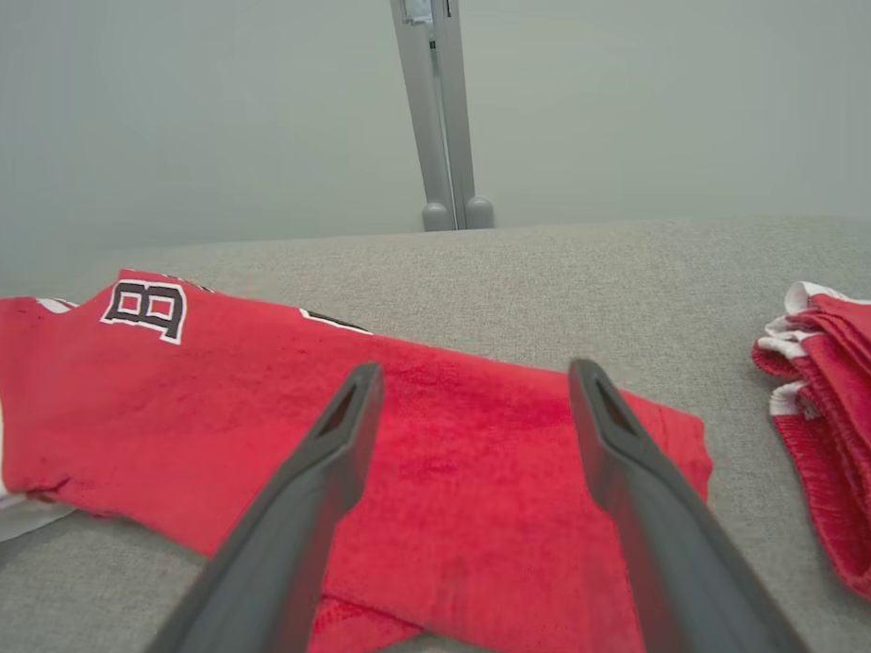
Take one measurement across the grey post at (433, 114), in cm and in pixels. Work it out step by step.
True span ~ 7.0 cm
Endpoints: (410, 118), (467, 110)
Apparent span = sqrt((467 - 410)**2 + (118 - 110)**2) = 58 px
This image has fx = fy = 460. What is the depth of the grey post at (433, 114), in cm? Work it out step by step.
Depth = focal length * true span / apparent span = 460 * 7.0 / 58 = 55.5 cm
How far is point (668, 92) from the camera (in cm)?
50.4
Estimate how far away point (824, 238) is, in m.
0.332
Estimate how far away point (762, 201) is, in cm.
56.4
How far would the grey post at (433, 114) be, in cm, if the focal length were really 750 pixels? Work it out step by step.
Depth = focal length * true span / apparent span = 750 * 7.0 / 58 = 90.5 cm
